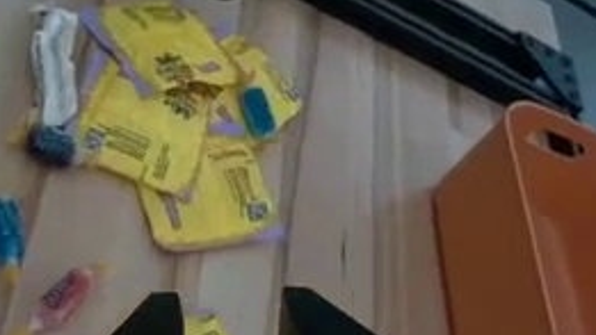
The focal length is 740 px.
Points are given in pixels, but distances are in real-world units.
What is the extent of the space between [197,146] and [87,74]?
0.07 metres

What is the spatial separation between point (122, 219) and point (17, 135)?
70 mm

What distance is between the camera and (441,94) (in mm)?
614

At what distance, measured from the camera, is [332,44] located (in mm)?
566

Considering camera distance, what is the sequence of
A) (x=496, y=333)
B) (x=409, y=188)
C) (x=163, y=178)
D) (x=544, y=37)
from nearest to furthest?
1. (x=163, y=178)
2. (x=496, y=333)
3. (x=409, y=188)
4. (x=544, y=37)

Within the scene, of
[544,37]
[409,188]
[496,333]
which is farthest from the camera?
[544,37]

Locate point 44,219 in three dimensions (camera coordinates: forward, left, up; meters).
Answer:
(0.351, 0.125, -0.026)

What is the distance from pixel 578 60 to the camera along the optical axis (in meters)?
2.88

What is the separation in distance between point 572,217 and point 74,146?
37.2 cm

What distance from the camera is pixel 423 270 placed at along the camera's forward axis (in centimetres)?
49.4

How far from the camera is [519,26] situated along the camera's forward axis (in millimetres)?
735

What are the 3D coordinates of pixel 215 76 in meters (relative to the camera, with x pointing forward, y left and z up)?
(0.450, 0.051, 0.055)

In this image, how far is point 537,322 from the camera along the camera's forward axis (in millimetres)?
412

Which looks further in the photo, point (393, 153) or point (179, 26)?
point (393, 153)

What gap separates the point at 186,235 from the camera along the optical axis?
0.39 meters

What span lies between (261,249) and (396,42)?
250 millimetres

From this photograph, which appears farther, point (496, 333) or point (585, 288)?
point (585, 288)

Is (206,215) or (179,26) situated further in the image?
(179,26)

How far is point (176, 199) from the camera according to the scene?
39.6cm

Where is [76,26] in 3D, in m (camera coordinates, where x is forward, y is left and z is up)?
(0.420, 0.129, 0.083)

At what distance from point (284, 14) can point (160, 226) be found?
227 millimetres

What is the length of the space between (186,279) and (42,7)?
180mm

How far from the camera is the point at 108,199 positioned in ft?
1.24
